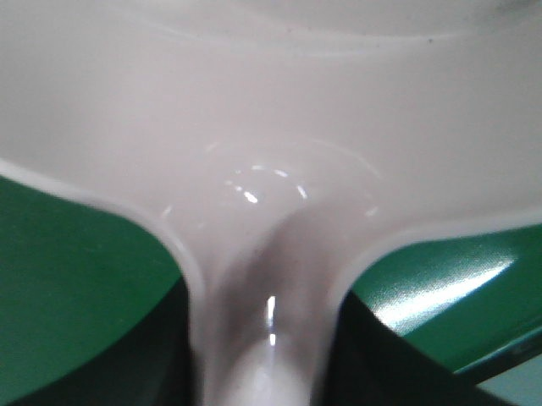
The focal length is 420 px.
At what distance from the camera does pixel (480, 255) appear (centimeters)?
About 18.5cm.
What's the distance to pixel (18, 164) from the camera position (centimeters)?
About 15.3cm.
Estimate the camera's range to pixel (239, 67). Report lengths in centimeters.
About 12.7cm.
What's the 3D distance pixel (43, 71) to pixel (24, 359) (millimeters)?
About 219mm.
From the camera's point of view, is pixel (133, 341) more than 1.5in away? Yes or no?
Yes.
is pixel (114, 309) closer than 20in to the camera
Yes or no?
Yes.
